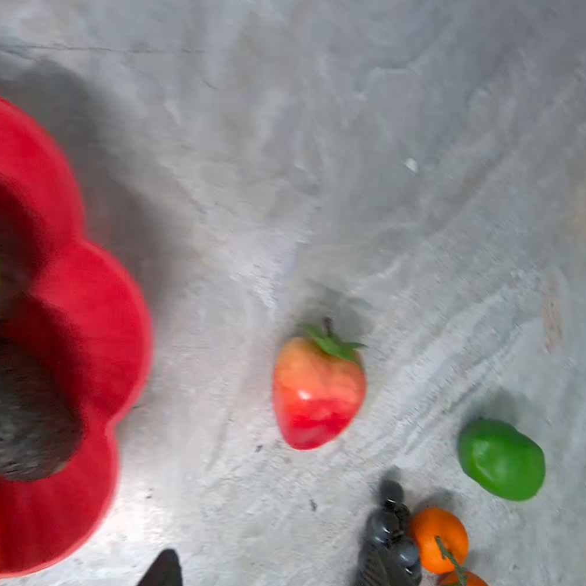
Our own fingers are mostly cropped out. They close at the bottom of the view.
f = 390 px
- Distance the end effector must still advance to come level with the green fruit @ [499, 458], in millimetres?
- 149 millimetres
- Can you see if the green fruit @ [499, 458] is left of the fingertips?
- no
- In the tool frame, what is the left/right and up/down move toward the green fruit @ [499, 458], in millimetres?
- right: 161 millimetres, then down: 102 millimetres
